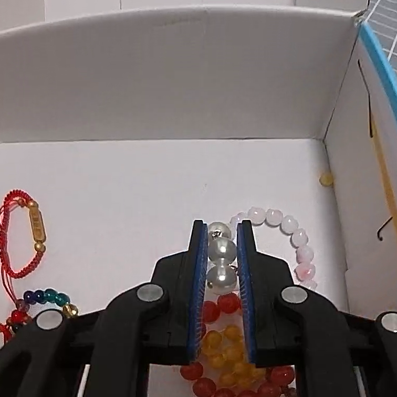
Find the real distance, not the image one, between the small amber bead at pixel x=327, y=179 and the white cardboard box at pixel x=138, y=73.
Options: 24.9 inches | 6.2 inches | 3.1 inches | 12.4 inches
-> 6.2 inches
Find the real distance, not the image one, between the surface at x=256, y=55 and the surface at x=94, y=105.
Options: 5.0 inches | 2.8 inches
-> 5.0 inches
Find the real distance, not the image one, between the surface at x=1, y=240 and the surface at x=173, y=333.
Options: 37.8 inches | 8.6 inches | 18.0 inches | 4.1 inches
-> 8.6 inches
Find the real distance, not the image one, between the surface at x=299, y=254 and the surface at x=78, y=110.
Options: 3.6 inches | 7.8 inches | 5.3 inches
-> 7.8 inches
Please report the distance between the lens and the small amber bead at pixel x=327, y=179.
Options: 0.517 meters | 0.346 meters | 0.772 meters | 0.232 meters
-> 0.232 meters
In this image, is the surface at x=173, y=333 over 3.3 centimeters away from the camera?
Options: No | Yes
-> Yes
